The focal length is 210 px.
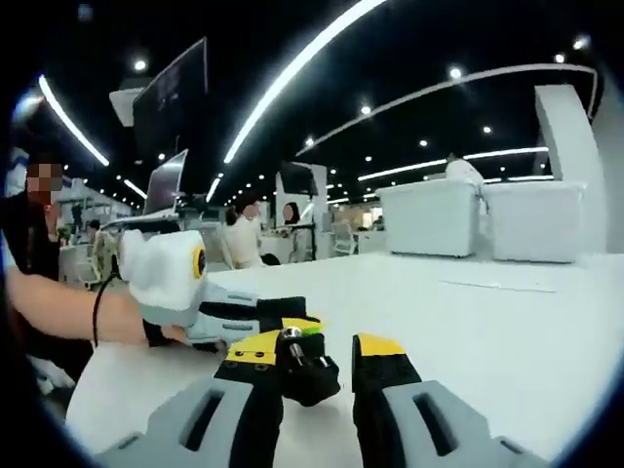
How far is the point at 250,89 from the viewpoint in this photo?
221.5 cm

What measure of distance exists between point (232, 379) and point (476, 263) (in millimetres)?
647

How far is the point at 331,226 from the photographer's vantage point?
3521 millimetres

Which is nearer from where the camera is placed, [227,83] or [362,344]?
[362,344]

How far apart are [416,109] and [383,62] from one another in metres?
1.248

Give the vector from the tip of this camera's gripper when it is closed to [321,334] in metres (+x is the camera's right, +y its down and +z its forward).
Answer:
(-0.011, 0.023, 0.019)

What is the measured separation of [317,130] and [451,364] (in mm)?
4170

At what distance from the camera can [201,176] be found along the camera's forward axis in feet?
14.838

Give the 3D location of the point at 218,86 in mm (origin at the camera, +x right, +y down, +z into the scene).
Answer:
(-1416, -2056, 2022)

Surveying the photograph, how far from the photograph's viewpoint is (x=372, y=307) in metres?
0.285

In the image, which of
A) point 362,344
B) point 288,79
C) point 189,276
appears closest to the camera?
point 362,344

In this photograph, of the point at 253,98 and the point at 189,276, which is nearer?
the point at 189,276

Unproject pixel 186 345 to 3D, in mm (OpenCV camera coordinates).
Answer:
(-144, 118, 161)

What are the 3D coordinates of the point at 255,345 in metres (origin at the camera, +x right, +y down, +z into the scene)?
(-0.032, 0.055, 0.087)

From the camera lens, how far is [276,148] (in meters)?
4.317

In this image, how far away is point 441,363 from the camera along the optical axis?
0.130 m

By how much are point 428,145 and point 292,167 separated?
351.0cm

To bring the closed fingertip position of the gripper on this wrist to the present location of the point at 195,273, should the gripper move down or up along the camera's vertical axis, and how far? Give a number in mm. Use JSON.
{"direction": "up", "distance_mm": 25}

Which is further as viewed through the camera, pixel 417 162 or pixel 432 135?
pixel 417 162

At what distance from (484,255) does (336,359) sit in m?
0.717

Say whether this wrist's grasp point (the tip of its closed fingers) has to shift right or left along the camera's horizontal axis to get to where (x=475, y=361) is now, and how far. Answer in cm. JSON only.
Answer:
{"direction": "right", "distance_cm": 12.3}

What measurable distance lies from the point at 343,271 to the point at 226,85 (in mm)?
2946

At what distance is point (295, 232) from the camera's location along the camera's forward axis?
2.315 meters

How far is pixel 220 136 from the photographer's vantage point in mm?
3274

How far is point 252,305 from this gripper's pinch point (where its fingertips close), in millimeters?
99

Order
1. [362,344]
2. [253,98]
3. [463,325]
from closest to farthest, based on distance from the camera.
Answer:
1. [362,344]
2. [463,325]
3. [253,98]

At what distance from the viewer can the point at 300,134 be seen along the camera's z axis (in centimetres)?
379.8
